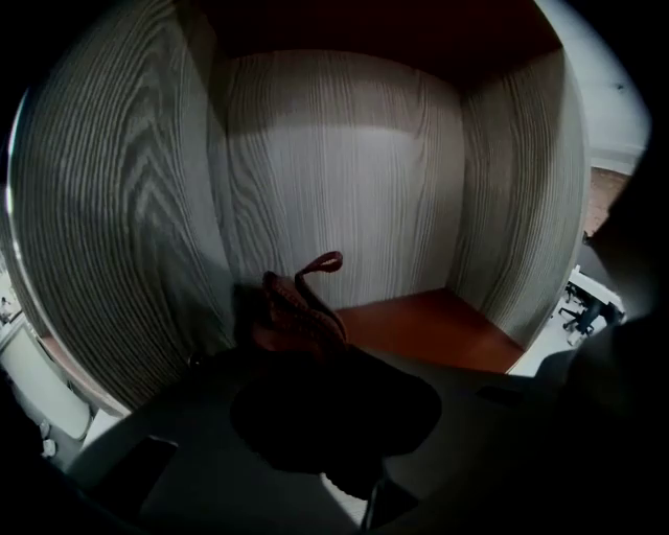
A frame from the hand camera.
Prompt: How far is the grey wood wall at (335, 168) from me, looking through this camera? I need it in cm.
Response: 13.0

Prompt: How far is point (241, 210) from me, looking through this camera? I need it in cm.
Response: 12.7

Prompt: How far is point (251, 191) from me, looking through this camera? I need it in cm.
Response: 12.3

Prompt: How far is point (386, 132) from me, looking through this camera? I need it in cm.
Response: 12.2

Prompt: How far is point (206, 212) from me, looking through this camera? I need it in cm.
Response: 10.4

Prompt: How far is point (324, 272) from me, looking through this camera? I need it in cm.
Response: 16.7

